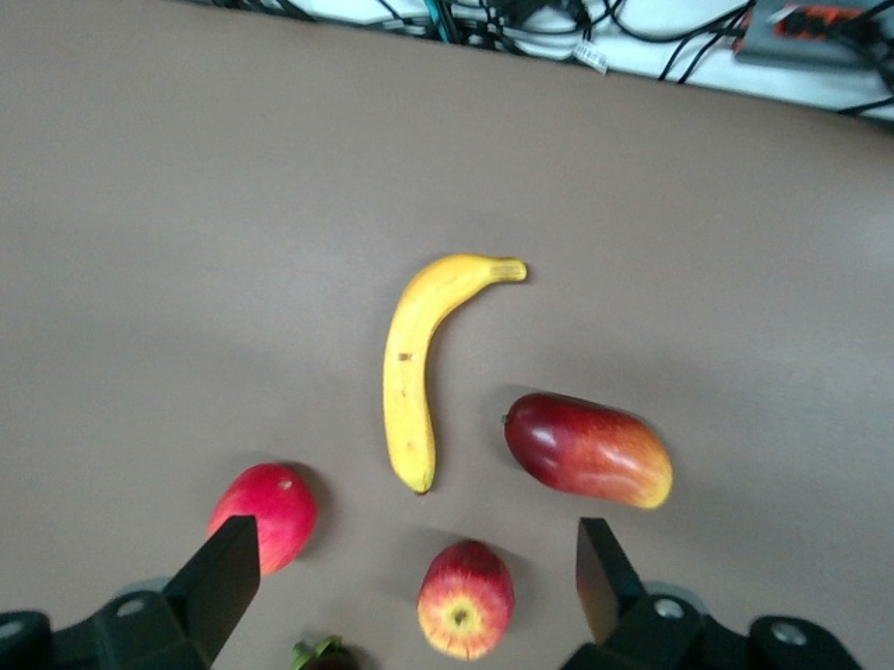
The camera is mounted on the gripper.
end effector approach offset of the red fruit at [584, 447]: 19.4 cm
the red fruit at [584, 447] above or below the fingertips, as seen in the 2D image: above
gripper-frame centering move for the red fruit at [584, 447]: right 9.8 cm and down 2.5 cm
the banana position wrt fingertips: right 1.2 cm, up 8.7 cm and forward 23.9 cm
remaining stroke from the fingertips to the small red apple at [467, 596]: 19.1 cm
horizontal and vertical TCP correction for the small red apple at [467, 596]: right 2.1 cm and down 12.8 cm
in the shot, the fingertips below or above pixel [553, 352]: below
